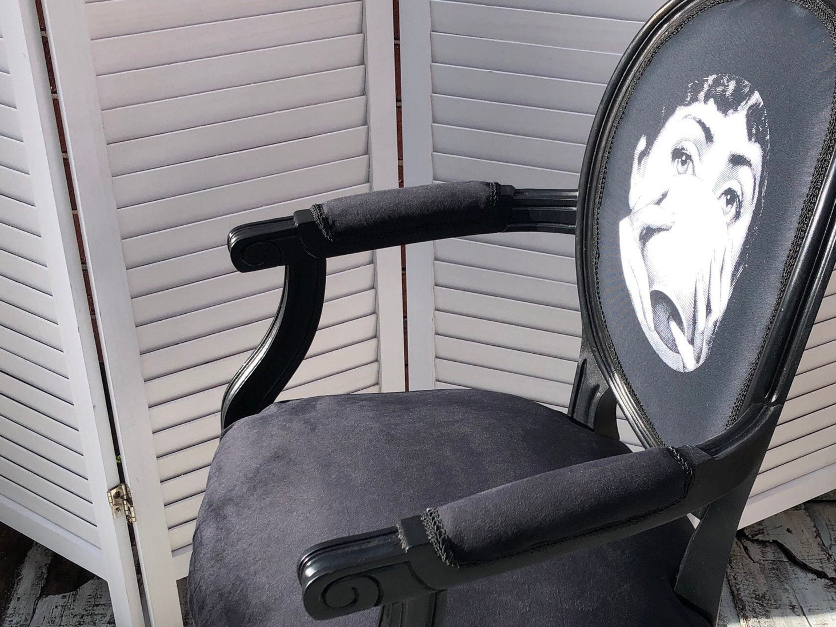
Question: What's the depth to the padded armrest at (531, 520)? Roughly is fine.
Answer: 125 cm

